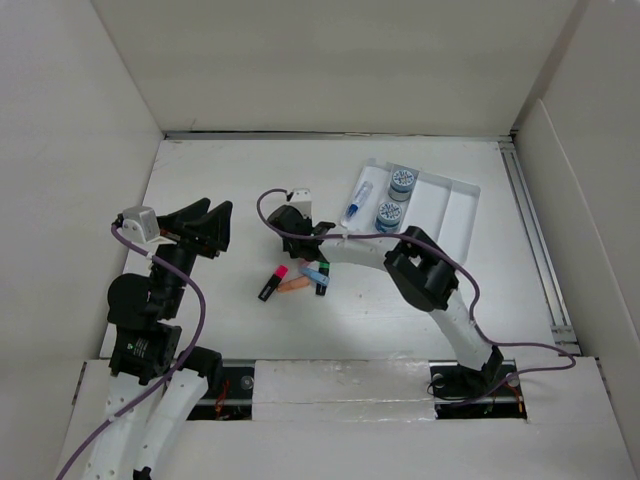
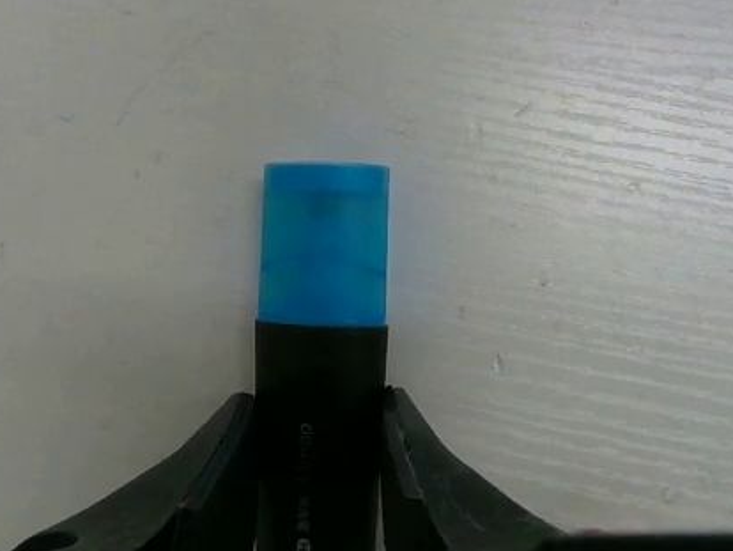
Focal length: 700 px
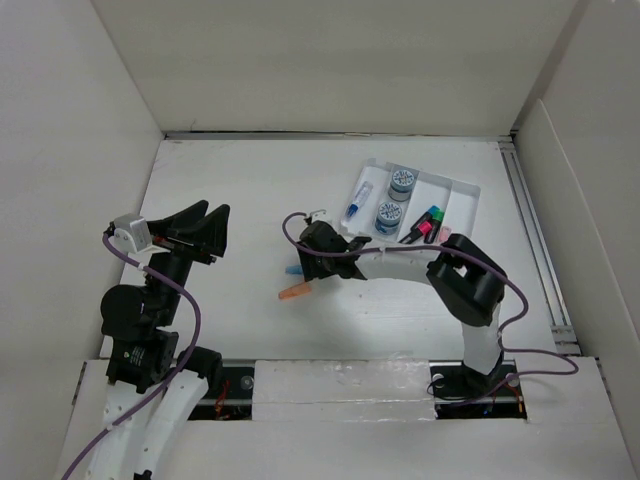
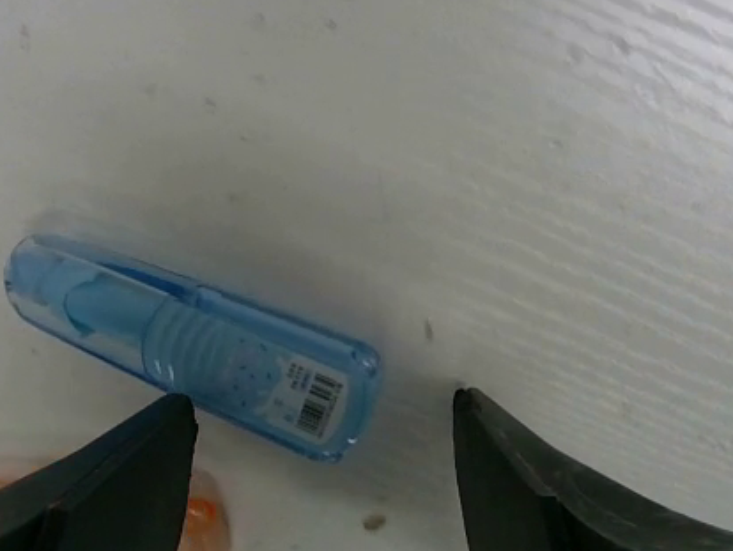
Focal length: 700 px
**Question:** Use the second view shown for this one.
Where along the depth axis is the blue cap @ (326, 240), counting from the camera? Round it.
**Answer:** About 5 inches

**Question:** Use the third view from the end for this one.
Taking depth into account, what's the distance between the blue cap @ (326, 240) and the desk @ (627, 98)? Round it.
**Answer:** About 3 inches

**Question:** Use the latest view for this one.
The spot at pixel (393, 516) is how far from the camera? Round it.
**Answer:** About 6 inches

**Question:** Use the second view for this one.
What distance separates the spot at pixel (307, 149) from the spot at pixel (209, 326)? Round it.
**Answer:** About 2 inches

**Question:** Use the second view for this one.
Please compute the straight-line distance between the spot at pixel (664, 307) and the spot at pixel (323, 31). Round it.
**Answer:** About 4 inches

